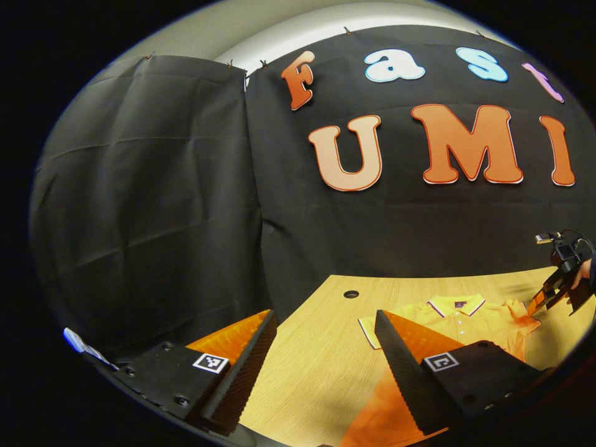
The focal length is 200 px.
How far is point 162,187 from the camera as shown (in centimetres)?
65.9

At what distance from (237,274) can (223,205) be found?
358 mm

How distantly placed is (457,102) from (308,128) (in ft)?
2.123

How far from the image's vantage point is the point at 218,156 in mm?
854

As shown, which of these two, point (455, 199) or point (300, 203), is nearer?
point (455, 199)

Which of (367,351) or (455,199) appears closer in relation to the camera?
(367,351)

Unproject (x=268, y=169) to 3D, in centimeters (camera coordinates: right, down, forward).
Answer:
(-15.1, -30.1, 94.9)

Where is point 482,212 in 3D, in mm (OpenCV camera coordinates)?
(642, -50, 475)

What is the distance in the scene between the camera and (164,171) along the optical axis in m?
0.662

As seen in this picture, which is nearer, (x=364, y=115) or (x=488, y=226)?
(x=488, y=226)

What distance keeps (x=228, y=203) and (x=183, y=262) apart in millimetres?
363

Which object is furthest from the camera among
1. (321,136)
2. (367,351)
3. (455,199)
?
(321,136)

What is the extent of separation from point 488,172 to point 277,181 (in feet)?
2.960

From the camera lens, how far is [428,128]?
504 millimetres

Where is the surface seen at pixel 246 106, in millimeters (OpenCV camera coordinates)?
(-323, -755, 929)

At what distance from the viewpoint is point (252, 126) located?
36.66 inches

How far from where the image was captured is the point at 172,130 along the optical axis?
0.667 metres

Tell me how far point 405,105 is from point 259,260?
3.313 feet

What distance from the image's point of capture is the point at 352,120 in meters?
0.668

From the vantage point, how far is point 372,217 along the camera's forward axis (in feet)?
2.413

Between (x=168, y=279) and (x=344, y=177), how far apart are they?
85.5 centimetres

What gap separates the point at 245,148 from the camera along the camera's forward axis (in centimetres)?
95.5

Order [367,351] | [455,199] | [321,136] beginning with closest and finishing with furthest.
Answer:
1. [367,351]
2. [455,199]
3. [321,136]
